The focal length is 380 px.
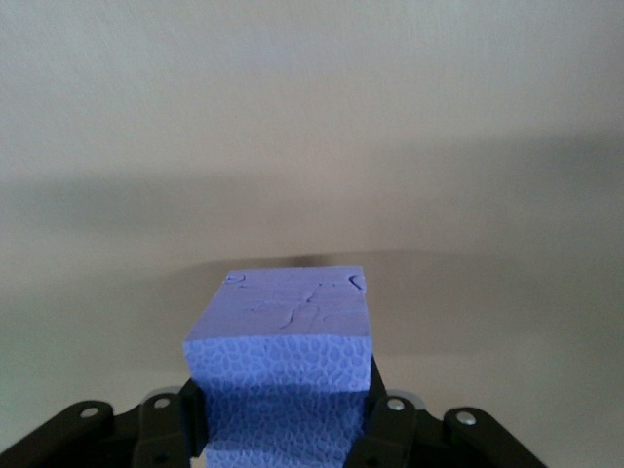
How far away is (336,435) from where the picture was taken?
0.412 feet

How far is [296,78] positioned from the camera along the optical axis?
7.02 inches

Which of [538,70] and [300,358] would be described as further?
[538,70]

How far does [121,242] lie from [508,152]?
0.21m

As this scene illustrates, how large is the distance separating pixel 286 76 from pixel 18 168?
0.481 ft

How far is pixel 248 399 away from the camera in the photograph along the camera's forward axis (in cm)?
12.3

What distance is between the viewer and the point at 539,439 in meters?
0.26

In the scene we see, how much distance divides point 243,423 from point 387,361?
13.0cm

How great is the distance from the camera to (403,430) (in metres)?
0.10

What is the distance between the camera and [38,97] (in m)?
0.18

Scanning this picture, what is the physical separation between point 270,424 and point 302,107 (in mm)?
138

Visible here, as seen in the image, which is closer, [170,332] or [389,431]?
[389,431]

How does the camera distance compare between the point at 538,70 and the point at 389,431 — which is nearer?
the point at 389,431

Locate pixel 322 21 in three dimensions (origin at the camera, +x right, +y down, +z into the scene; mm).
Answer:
(3, -98, 170)

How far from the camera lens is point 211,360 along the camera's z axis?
0.12 m

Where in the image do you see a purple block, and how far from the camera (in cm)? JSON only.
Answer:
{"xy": [283, 341], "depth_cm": 11.6}

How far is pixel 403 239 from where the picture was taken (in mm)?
208

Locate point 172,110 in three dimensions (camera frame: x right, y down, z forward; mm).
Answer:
(-70, -62, 183)
